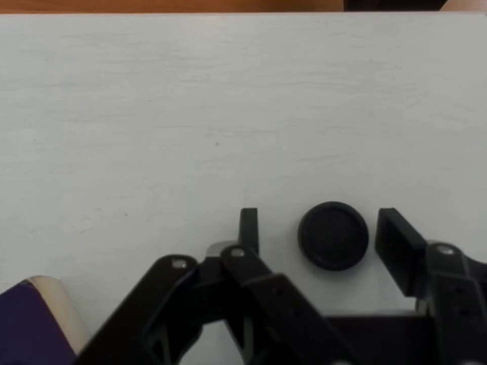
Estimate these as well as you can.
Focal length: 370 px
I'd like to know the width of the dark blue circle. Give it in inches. roughly 1.3 inches
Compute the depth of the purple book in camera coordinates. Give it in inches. roughly 5.2 inches
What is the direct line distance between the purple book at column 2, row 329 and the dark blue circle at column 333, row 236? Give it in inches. roughly 5.2 inches
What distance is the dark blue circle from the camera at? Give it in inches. roughly 6.6 inches
